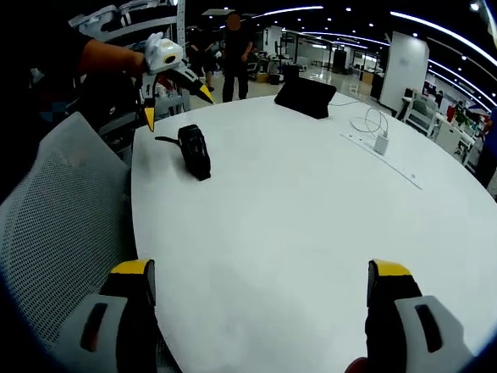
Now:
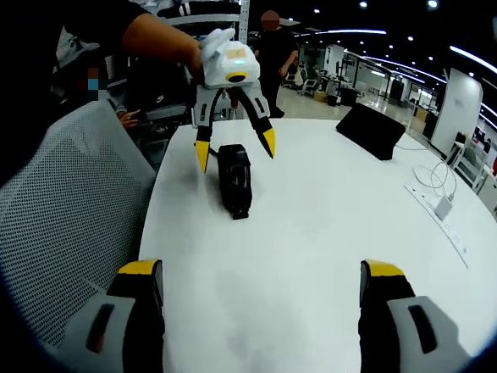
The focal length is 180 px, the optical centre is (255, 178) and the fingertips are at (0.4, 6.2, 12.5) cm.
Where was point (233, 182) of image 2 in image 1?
[193, 150]
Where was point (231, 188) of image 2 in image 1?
[193, 156]
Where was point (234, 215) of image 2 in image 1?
[199, 178]
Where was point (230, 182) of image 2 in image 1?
[192, 151]
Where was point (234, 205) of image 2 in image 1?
[198, 170]
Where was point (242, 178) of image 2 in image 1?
[200, 146]
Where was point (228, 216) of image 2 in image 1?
[194, 180]
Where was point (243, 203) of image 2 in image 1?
[205, 167]
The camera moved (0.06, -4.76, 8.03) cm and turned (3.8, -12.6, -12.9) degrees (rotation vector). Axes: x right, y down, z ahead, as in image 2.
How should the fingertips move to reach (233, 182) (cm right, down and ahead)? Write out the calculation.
Match in image 1: (193, 150)
Lens distortion: too large to triangulate
Estimated depth ≈ 25.2 cm
Right of the camera = (x − centre x) × depth / focal length = (233 − 255) × 25.2 / 180 = -3.1 cm
Down from the camera = (y − centre y) × depth / focal length = (182 − 178) × 25.2 / 180 = 0.6 cm
Offset = (right, down, depth) − fingertips = (-3.1, 0.6, 25.2) − (0.4, 6.2, 12.5) = (-3.5, -5.6, 12.7) cm
Between the fingers? no
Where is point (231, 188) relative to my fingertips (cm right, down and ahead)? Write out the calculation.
Match in image 1: (193, 156)
Lens distortion: small
Corrected for the turn = (193, 156) rotated by (-3.8, 12.6, 12.9) degrees = (240, 160)
Disparity in y = 160 − 188 = -28 px
Pixels from centre = 160 − 178 = -18 px
Depth = (focal length × move down − pixels from centre × move ahead) / disparity = (180 × (-4.76) − (-18) × 8.03) / (-28) = (-856.8 − (-144.54)) / (-28) = -712.26 / (-28) = 25.4 cm
Right of the camera = (x − centre x) × depth / focal length = (231 − 255) × 25.4 / 180 = -3.4 cm
Down from the camera = (y − centre y) × depth / focal length = (188 − 178) × 25.4 / 180 = 1.4 cm
Offset = (right, down, depth) − fingertips = (-3.4, 1.4, 25.4) − (0.4, 6.2, 12.5) = (-3.8, -4.8, 12.9) cm
Between the fingers? no
